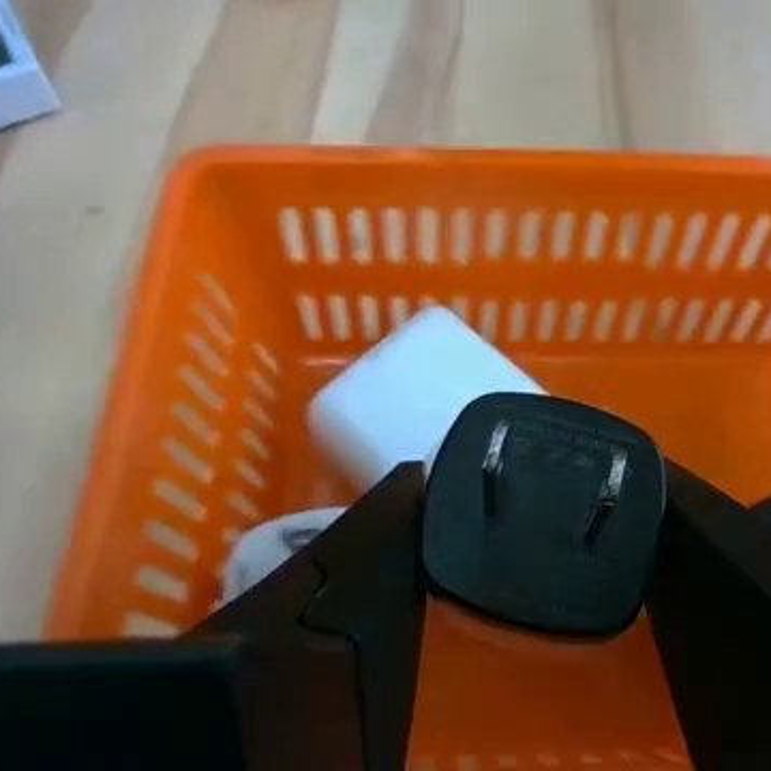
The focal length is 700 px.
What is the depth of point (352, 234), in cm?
14.3
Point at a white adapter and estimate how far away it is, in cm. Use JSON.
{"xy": [407, 397], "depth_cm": 13.4}
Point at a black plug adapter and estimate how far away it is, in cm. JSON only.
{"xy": [542, 510], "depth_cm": 8.6}
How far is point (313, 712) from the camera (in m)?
0.052
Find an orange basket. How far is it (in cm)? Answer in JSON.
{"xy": [225, 236], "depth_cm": 13.8}
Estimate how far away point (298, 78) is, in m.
0.230
